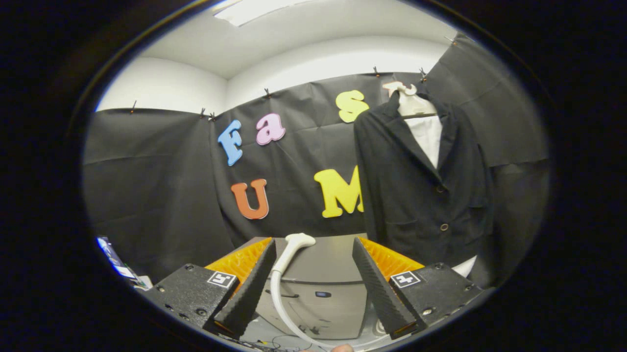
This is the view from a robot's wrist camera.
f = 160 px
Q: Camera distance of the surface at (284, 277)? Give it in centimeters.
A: 34.5 centimeters
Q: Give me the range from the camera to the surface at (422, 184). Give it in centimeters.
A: 34.7 centimeters
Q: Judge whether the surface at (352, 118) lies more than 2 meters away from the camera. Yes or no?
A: No
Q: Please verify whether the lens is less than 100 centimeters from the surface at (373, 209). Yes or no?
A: Yes
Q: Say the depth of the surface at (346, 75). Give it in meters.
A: 0.842 meters
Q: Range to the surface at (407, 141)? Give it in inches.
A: 13.9 inches
